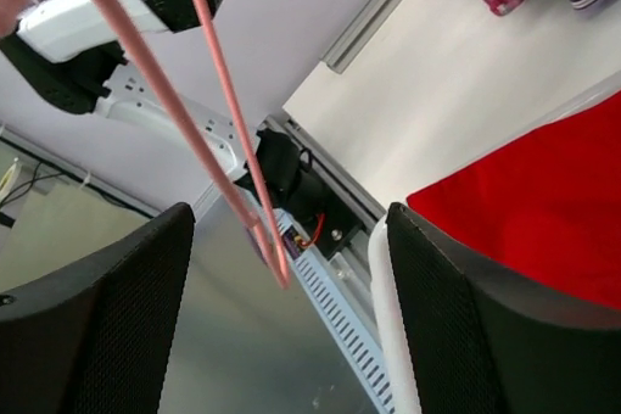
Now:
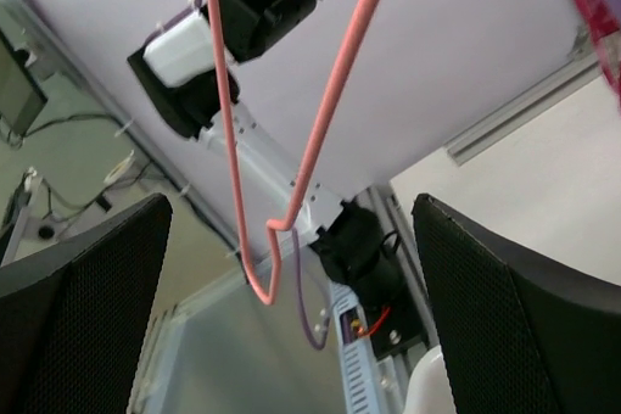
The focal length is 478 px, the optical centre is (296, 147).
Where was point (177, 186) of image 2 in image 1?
[77, 178]
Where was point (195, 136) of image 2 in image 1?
[90, 111]
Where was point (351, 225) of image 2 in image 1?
[271, 151]
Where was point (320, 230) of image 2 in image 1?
[247, 164]
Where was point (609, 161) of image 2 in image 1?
[462, 30]
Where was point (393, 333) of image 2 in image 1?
[334, 232]
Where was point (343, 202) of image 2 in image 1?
[259, 132]
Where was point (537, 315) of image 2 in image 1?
on the gripper
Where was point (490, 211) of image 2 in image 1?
[380, 103]
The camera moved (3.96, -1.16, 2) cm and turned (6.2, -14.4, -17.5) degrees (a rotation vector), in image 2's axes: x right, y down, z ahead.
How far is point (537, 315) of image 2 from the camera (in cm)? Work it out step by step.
Same point in image 1: it moves with the camera, so can't triangulate
Estimated depth ≈ 7.4 cm
